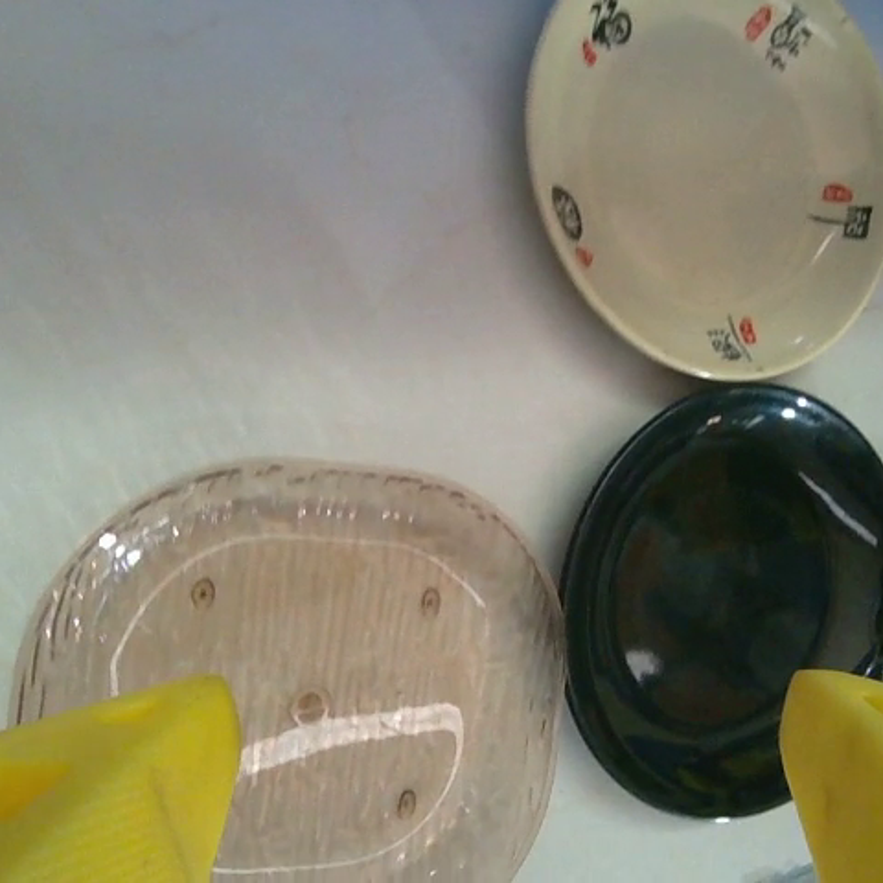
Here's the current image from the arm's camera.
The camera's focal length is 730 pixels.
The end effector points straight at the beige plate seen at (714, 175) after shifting 3 inches to the right and 2 inches up.
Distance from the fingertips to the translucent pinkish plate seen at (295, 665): 5 inches.
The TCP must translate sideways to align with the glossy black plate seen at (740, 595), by 3 inches to the right.
